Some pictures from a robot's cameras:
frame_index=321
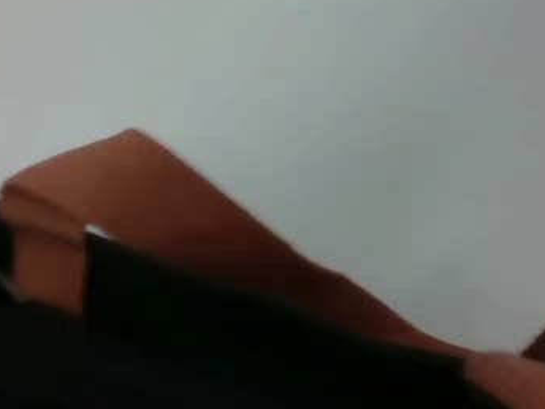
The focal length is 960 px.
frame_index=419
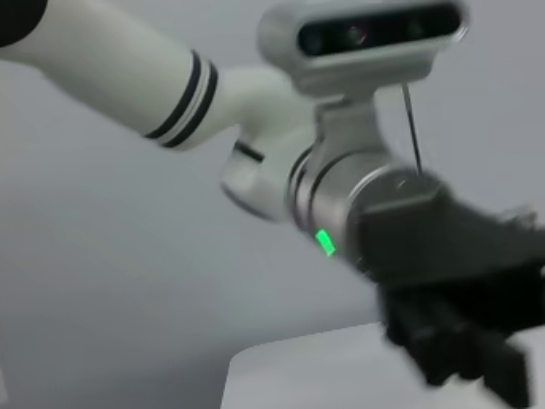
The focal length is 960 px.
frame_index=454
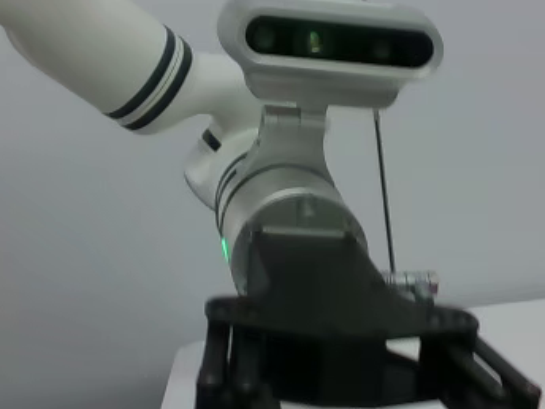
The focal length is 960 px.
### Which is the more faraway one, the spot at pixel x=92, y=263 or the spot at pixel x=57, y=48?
spot at pixel x=92, y=263

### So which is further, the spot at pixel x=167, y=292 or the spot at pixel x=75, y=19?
spot at pixel x=167, y=292

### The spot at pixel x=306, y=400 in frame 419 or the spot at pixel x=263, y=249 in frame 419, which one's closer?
spot at pixel x=306, y=400 in frame 419

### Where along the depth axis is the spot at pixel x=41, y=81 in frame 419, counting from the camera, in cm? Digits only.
80.7

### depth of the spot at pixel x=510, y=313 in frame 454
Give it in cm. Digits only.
79.0

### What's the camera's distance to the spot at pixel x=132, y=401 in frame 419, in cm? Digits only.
86.1

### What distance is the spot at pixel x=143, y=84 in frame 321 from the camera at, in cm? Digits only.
55.0

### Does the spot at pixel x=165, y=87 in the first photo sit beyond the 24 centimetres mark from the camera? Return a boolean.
true

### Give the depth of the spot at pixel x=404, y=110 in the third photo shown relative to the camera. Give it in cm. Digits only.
81.3

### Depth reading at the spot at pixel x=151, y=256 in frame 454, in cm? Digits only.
81.8

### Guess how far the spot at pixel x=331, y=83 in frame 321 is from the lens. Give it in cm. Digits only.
50.8

